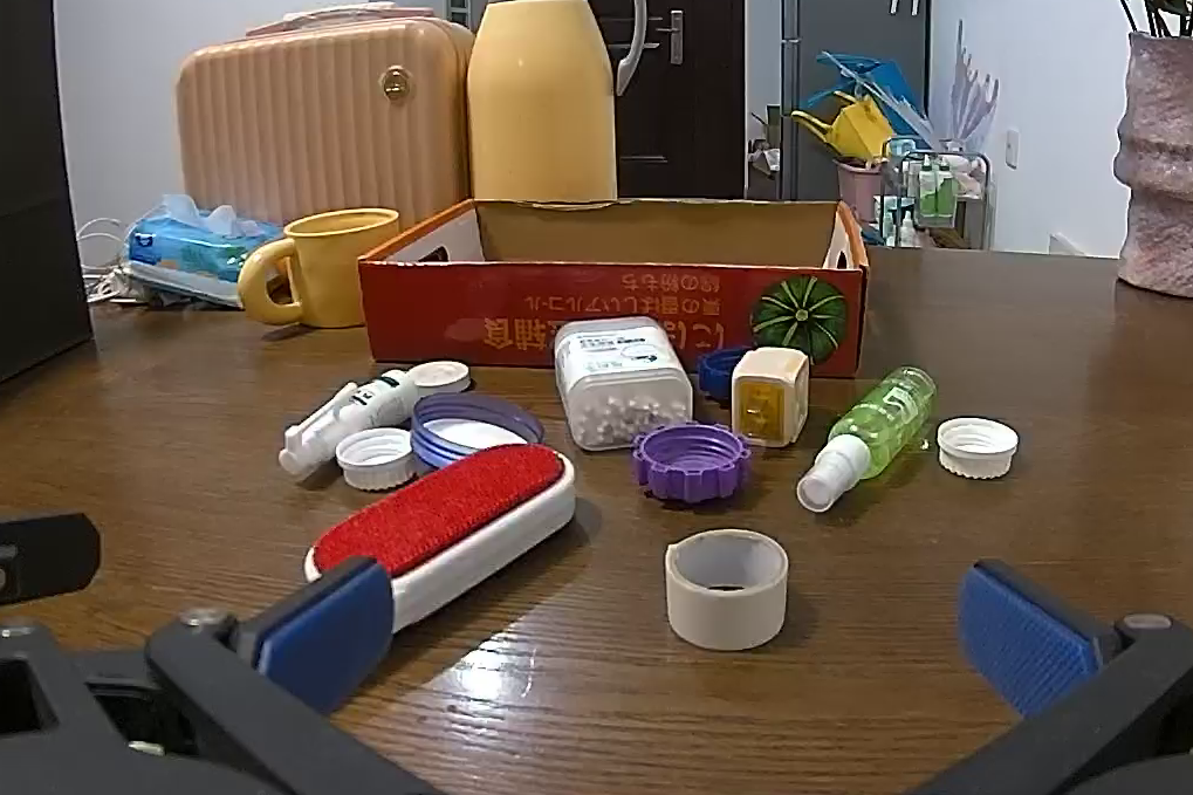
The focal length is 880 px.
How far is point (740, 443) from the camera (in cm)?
40.4
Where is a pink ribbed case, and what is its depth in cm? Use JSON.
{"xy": [335, 109], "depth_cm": 73.9}
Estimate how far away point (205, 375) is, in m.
0.545
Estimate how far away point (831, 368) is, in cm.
52.8
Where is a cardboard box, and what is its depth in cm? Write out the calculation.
Location: (478, 283)
Opposite edges: (359, 273), (865, 290)
Size in the image = √((865 − 359)² + (290 − 273)²) = 506 px
Physical size ≈ 32.0 cm
Distance = focal length × physical size / size in the image = 880 × 32.0 / 506 = 55.7 cm
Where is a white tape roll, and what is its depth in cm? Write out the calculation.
Location: (712, 564)
Opposite edges: (666, 590), (786, 590)
Size in the image = 786 − 666 = 120 px
Physical size ≈ 4.1 cm
Distance = focal length × physical size / size in the image = 880 × 4.1 / 120 = 30.1 cm
